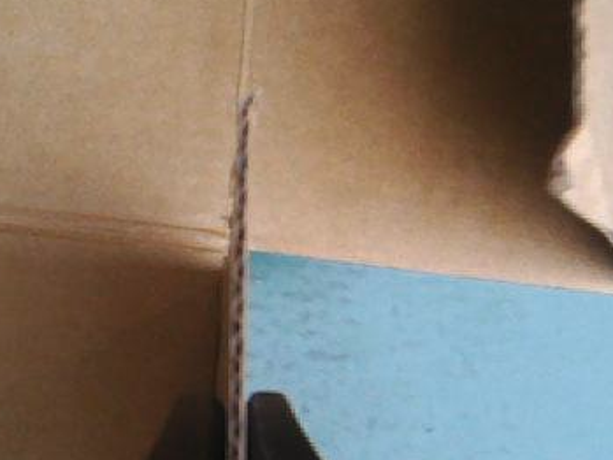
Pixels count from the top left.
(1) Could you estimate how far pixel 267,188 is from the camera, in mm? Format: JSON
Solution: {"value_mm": 258}
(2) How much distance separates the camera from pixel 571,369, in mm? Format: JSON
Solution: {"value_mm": 329}
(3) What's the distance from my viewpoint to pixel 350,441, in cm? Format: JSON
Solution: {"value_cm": 28.0}
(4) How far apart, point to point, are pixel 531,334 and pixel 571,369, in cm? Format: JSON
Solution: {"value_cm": 2.3}
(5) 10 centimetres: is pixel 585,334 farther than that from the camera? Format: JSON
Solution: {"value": true}
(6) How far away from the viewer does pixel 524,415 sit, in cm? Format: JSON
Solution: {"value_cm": 31.7}
